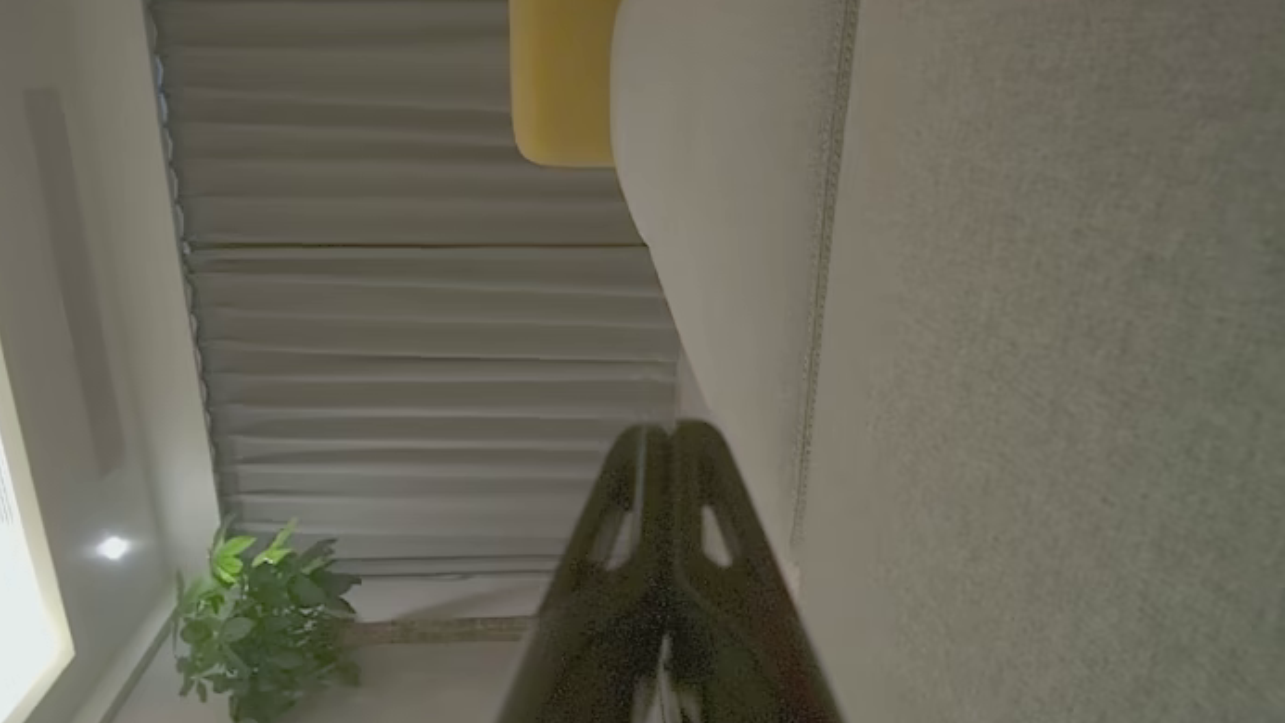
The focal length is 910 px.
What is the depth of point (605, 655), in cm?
7.4
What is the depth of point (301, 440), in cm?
402.1
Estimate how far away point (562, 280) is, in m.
3.850
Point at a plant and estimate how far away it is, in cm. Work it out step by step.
Location: (258, 614)
Opposite edges: (211, 559), (310, 691)
Apparent span = √((310 − 211)² + (691 − 559)²) = 165 px
True span ≈ 62.2 cm
Depth = focal length × true span ÷ apparent span = 910 × 62.2 ÷ 165 = 343.0 cm
